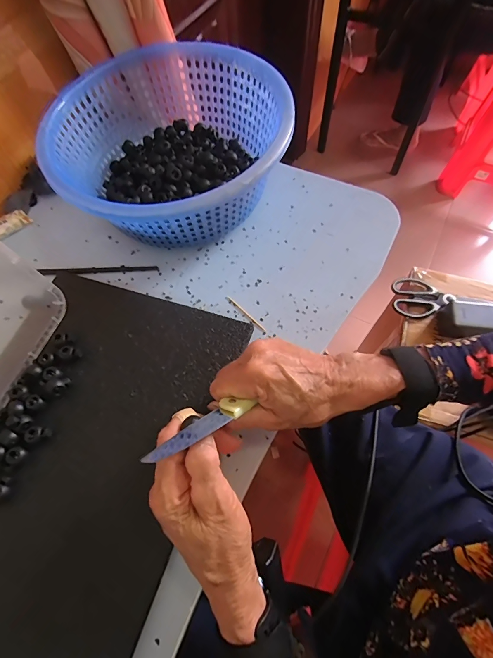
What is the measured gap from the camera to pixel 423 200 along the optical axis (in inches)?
59.30

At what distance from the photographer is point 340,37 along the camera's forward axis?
3.961 ft

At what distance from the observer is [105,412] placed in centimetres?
31.9

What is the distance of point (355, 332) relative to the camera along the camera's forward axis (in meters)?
1.125

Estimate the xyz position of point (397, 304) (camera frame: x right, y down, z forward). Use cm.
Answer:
(28.6, -4.6, 62.5)

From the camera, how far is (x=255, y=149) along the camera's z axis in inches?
17.98

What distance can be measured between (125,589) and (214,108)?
1.815ft

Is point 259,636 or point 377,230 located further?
point 377,230

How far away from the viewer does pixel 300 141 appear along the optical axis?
5.185 feet

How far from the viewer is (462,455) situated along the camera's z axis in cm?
40.4

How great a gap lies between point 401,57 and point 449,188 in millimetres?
540

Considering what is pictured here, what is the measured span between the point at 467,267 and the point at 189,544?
182.2 centimetres

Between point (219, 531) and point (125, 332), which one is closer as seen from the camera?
point (219, 531)

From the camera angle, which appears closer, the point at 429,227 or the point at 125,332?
the point at 125,332

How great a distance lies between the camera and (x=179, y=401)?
1.042 ft

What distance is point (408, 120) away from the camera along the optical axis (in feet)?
4.774

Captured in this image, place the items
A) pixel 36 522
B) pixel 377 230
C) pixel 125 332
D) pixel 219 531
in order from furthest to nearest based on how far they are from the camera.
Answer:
1. pixel 377 230
2. pixel 125 332
3. pixel 36 522
4. pixel 219 531

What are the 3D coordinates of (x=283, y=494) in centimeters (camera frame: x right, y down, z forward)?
(9.6, 43.1, 85.7)

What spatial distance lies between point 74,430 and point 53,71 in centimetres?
53.6

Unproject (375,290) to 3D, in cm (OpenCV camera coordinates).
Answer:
(46.7, -14.0, 119.0)

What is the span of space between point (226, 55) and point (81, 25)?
0.177 meters

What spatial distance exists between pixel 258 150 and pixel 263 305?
234 millimetres

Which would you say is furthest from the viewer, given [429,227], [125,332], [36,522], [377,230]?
[429,227]
